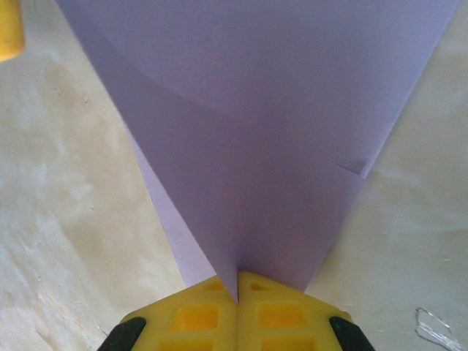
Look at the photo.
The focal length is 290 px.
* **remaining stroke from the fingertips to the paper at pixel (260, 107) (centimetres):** 1.1
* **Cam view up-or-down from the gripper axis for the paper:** up
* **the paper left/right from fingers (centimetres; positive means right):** 0.7
